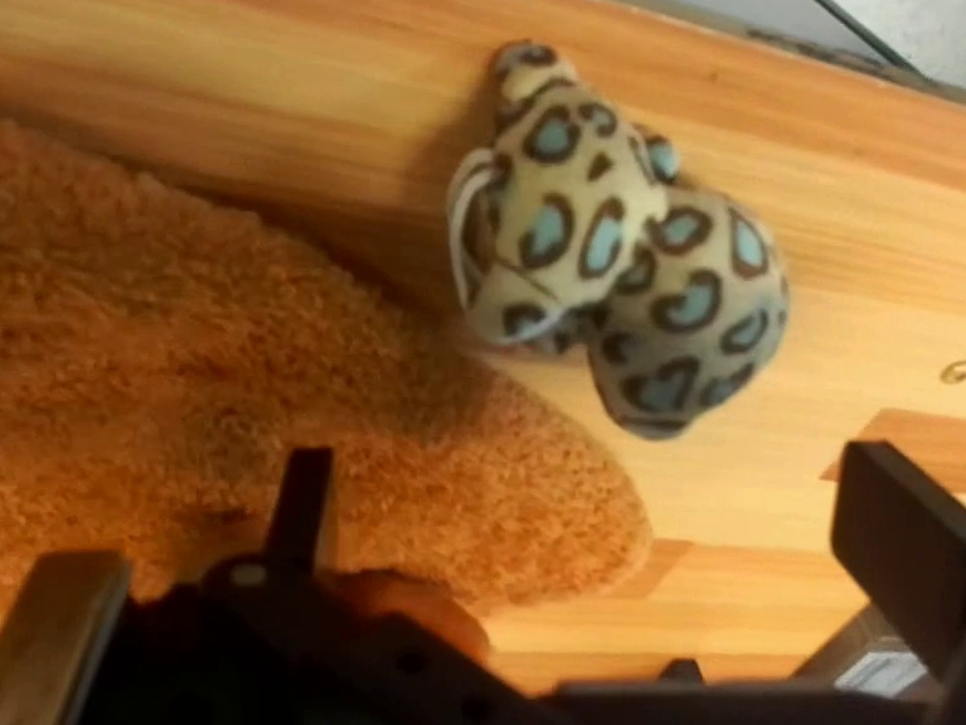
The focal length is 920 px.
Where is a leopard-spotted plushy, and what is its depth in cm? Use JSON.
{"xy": [561, 206], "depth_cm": 14.1}
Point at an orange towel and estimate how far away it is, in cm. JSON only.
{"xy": [140, 377], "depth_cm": 16.4}
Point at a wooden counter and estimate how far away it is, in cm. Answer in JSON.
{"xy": [893, 290], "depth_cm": 21.0}
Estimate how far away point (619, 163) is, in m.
0.143
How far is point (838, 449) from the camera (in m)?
0.244
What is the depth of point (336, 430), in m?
0.176
